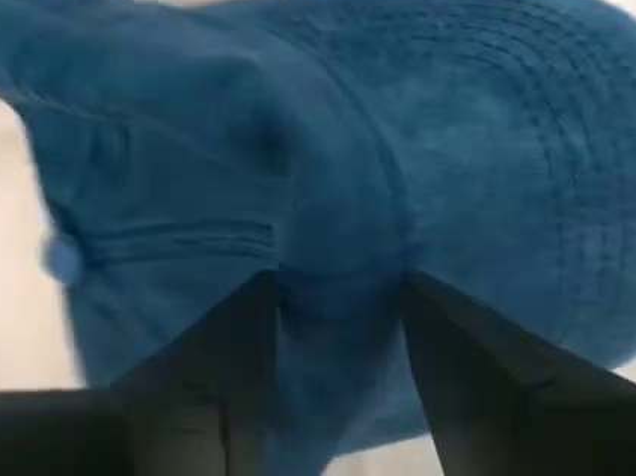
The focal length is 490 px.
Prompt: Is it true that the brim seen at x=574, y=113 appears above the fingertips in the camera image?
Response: yes

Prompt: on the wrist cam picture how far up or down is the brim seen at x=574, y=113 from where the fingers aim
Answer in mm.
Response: 35 up

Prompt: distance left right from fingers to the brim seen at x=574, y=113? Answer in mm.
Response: 56 to the right

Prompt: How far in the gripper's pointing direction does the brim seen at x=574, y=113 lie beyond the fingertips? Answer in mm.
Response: 23

